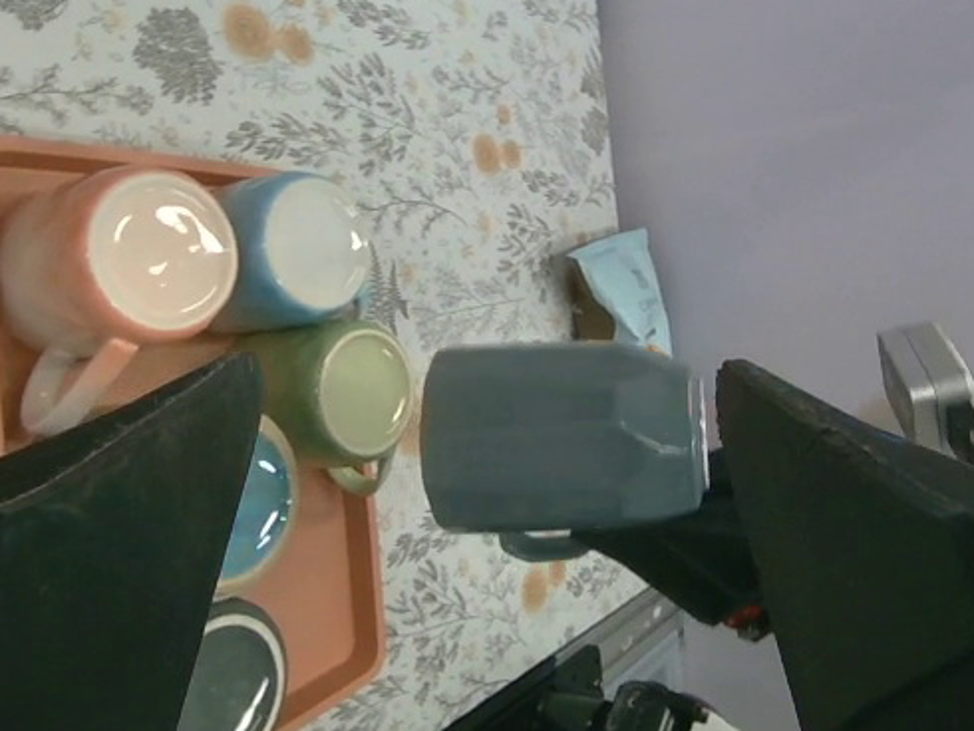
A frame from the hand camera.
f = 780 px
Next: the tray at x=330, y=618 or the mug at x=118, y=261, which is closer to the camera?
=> The mug.
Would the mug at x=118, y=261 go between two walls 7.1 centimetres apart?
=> Nope.
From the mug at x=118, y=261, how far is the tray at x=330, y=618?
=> Around 29.6 centimetres.
